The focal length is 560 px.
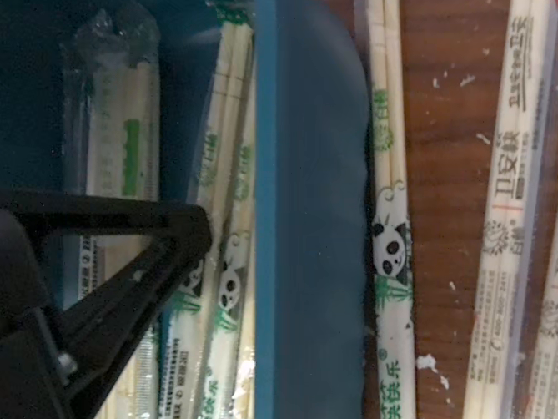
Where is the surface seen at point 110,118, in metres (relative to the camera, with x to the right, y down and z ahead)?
(-0.062, -0.031, 0.246)

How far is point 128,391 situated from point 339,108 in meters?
0.136

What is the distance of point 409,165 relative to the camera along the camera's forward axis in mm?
188

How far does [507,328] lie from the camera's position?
0.157 metres

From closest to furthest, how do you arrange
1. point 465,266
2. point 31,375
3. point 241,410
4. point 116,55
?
point 31,375, point 465,266, point 241,410, point 116,55

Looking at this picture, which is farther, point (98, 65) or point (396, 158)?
point (98, 65)

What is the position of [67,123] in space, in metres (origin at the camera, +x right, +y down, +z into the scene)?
(-0.084, -0.031, 0.266)

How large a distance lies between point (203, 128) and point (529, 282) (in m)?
0.135

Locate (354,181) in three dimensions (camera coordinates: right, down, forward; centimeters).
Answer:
(2.5, -0.8, 17.9)

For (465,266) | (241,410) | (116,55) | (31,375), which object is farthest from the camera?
(116,55)

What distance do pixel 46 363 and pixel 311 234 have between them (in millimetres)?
70

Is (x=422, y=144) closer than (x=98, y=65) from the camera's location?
Yes

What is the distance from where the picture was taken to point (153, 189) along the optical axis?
0.789 feet

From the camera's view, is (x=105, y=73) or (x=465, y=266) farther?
(x=105, y=73)

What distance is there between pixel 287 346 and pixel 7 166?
0.164m

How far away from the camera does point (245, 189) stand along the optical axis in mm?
219

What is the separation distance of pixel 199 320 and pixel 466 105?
4.79 inches

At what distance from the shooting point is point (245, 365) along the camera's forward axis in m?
0.207

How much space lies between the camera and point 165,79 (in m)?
0.247

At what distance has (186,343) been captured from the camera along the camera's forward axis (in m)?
0.222

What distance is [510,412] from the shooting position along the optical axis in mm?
156

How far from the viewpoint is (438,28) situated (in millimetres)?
190
